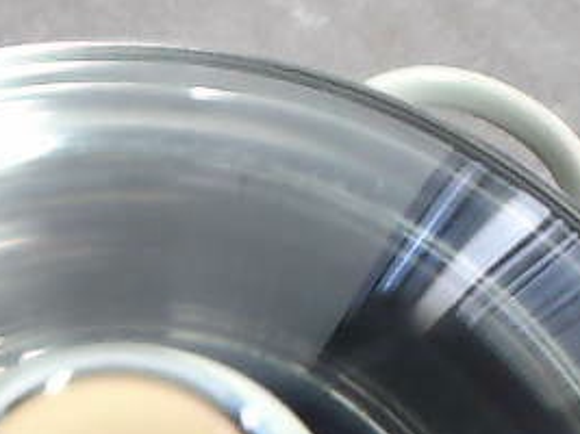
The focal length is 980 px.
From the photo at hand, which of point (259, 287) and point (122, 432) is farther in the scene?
point (259, 287)

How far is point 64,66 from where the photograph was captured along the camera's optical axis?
221 mm

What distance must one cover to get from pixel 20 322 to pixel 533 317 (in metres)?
0.118

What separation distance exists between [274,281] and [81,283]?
0.046 meters

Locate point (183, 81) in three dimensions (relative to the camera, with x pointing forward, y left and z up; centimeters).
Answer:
(22.1, 2.4, 3.0)

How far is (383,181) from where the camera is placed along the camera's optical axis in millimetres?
224

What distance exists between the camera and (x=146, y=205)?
0.750 ft

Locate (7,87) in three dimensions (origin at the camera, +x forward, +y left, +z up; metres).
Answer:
(0.215, 0.061, 0.028)

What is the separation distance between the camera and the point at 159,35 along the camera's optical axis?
1.327 ft

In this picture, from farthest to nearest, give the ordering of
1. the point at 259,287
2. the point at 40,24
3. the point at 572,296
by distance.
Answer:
the point at 40,24 > the point at 259,287 > the point at 572,296

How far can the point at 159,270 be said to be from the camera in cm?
23.5

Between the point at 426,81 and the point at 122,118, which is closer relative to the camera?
the point at 122,118

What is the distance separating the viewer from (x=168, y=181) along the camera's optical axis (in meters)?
0.227

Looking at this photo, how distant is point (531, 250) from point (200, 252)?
7.4 centimetres

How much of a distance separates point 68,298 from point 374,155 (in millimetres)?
80

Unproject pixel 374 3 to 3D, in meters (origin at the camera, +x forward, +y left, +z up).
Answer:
(0.427, -0.034, 0.088)

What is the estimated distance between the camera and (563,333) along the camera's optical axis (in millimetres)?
214

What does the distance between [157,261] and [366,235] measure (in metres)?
0.050

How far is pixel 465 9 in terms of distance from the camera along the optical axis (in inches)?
16.99

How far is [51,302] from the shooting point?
233 mm

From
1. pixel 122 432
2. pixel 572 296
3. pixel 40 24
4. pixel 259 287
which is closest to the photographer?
pixel 122 432

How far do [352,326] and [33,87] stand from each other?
9.1cm

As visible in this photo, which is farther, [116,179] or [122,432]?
[116,179]
